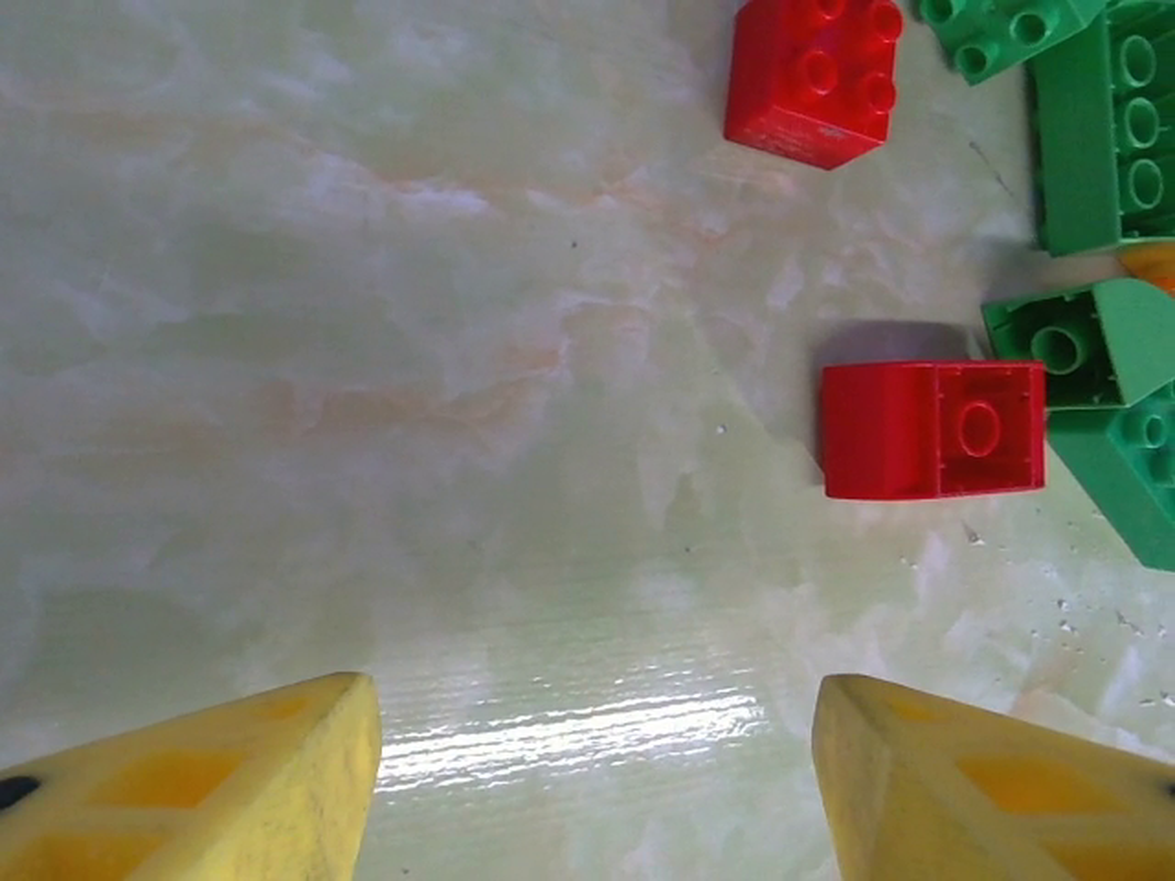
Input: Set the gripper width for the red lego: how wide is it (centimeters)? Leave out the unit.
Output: 3.1
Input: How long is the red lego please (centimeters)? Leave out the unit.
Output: 5.6
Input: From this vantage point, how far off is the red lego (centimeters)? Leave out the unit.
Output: 16.2
